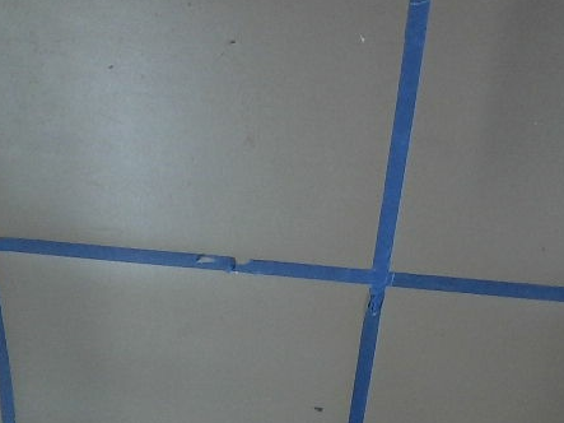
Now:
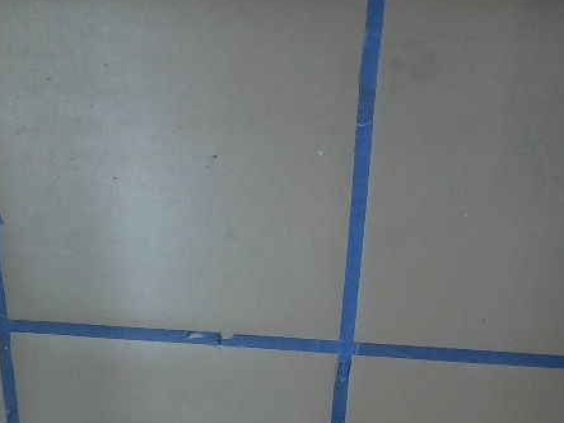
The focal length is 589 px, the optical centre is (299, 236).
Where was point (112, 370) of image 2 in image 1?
[110, 296]
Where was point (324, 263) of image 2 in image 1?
[359, 177]
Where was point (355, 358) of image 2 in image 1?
[390, 290]
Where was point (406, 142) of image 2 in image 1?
[469, 27]
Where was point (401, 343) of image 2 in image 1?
[444, 274]
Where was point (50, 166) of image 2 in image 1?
[32, 50]
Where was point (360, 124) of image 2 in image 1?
[414, 3]
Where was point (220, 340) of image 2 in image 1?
[235, 266]
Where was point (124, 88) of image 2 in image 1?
out of view
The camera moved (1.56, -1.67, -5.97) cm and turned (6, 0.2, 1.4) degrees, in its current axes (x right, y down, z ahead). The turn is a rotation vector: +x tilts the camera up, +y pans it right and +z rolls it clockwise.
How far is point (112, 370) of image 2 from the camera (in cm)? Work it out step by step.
Match in image 1: (110, 296)
Lens distortion: small
Without the rotation = (110, 296) rotated by (-6, -0.2, -1.4) degrees = (107, 364)
Parallax in y = 364 - 370 = -6 px, too small to triangulate
Estimated depth ≈ 42.6 cm
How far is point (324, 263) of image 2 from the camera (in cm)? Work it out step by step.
Match in image 1: (359, 177)
Lens distortion: small
Without the rotation = (359, 177) rotated by (-6, -0.2, -1.4) degrees = (356, 237)
Parallax in x = 356 - 324 = 32 px
Pixels from centre = 356 - 299 = 57 px
Depth = (focal length · move right - pixels from centre · move ahead) / parallax = (589 · 1.56 - 57 · (-5.97)) / 32 = (918.84 - (-340.29)) / 32 = 1259.13 / 32 = 39.3 cm
